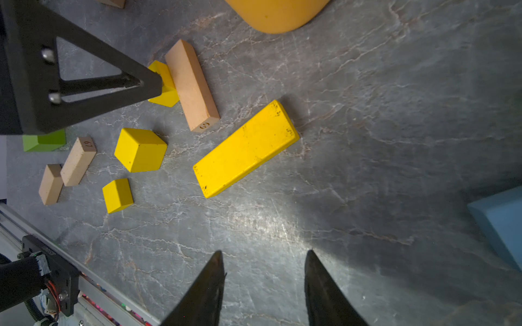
### How far above or below the gripper's pointing line is the long yellow bar near <246, 148> in the wrist camera image, in m?
up: 0.033

### If you want to line up with the long yellow bar near <246, 148>, is it a left or a right move?
left

### how much further does the gripper need to advance to be level with the long yellow bar near <246, 148>
Answer in m. Leave out the unit.
0.063

